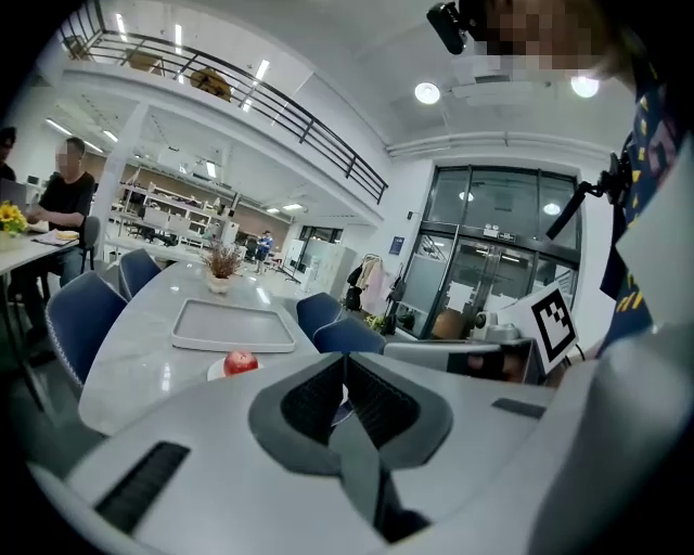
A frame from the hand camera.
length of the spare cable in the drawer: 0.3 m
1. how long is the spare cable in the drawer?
the spare cable is 0.3 m long.
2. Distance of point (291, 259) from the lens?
Approximately 5.96 meters.
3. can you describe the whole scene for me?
it's a bright indoor space with a high ceiling, a railed upper level and glass doors at the back. a pale table with blue chairs holds a tray, a red fruit on a plate and a pot of dried flowers, with a gripper in front. a few people are around, some sitting at a table on the left and one standing further back.
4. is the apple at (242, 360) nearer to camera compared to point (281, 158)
Yes.
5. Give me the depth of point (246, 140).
About 1.87 meters from the camera.
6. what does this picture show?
it's a wide fisheye view past a gripper towards a table with a tray and a piece of fruit in a big, open workspace.
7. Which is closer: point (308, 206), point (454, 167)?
Point (454, 167) is in front.
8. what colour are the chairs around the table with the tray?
they're dark blue.
